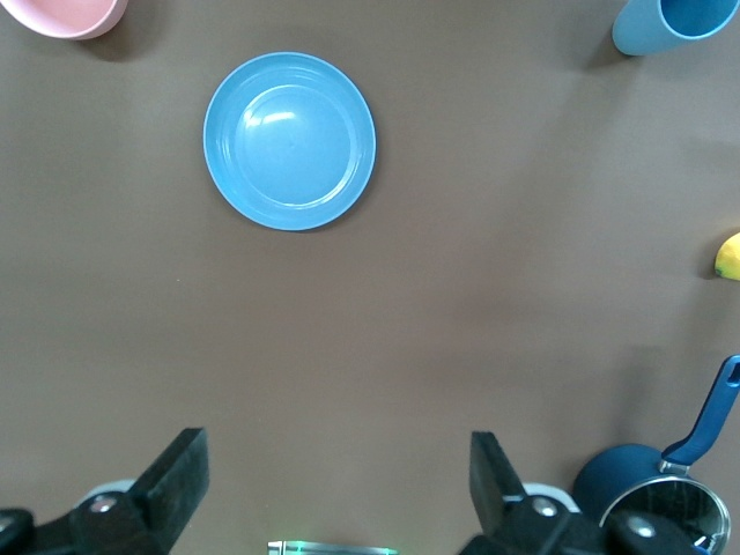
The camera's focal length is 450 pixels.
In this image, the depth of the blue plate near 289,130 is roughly 530 millimeters.
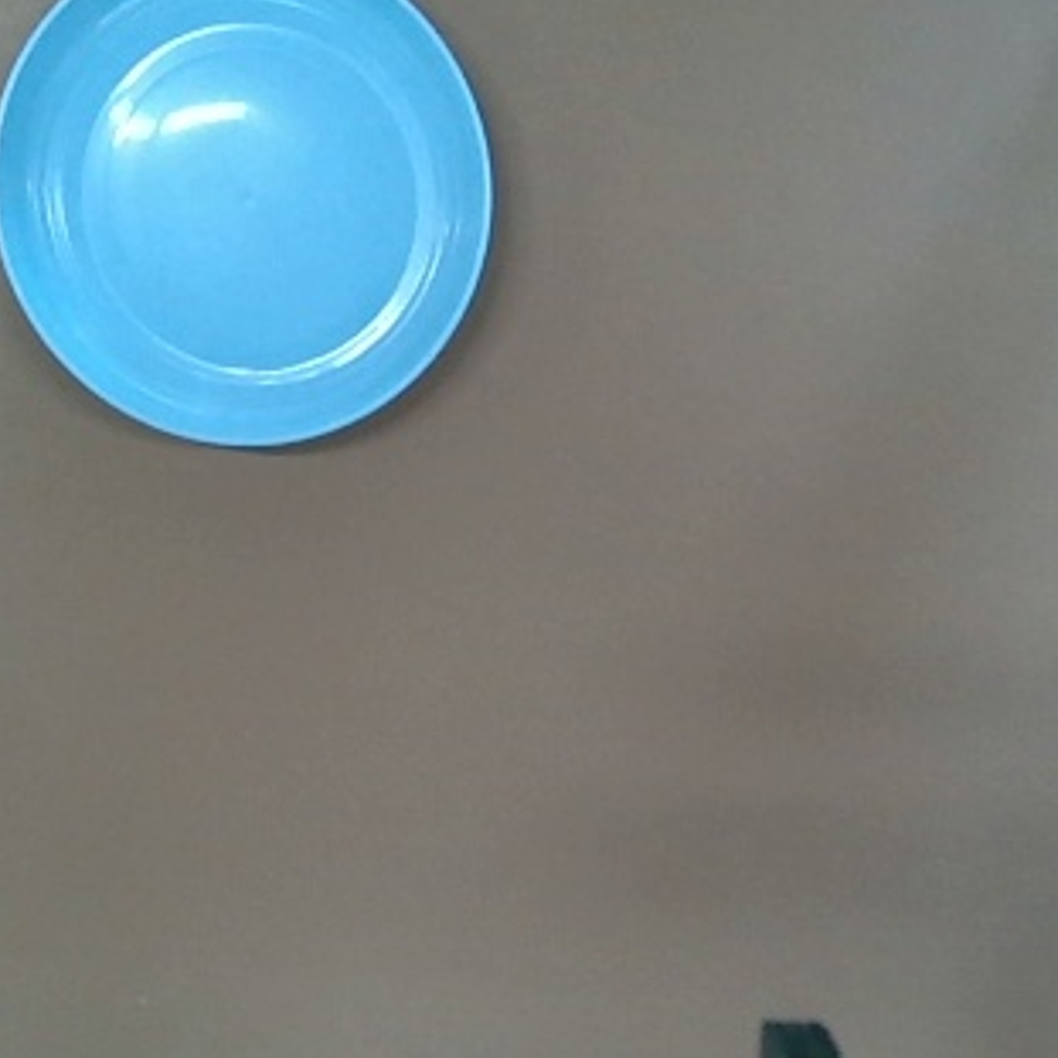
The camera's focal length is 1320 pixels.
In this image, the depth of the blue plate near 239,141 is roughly 536 millimeters.
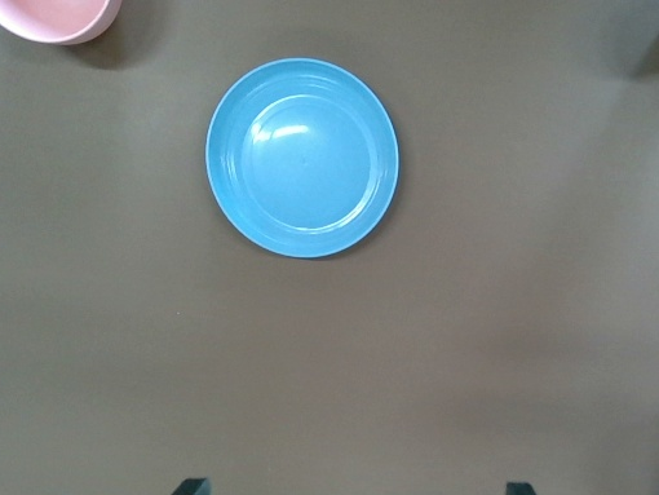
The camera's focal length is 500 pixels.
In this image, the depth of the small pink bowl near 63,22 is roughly 497 millimeters.
